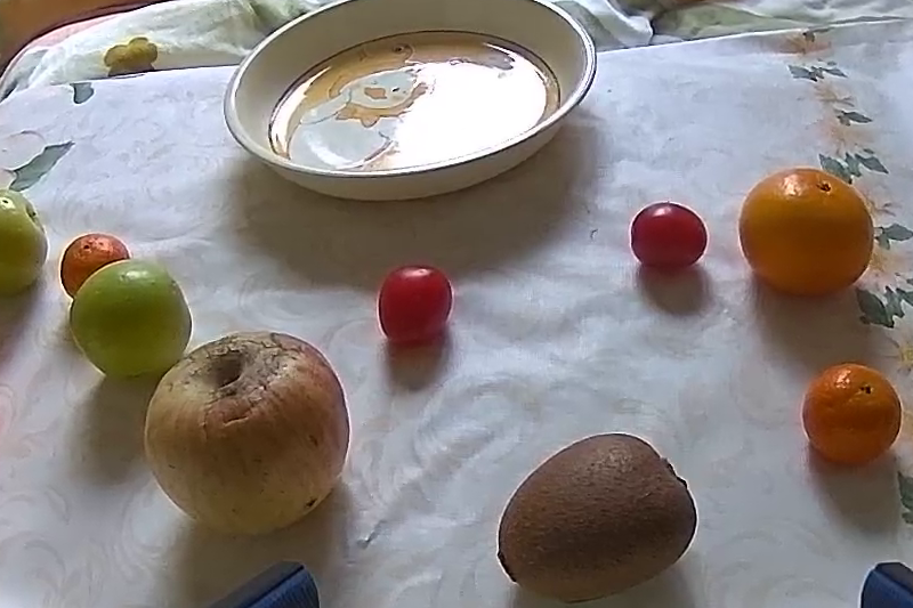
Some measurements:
How wide does the hand have to open to take the kiwi?
It's about 6.1 centimeters across.
Which is closer to the camera if you compare the kiwi and the shallow cream dish?
Pretty sure it's the kiwi.
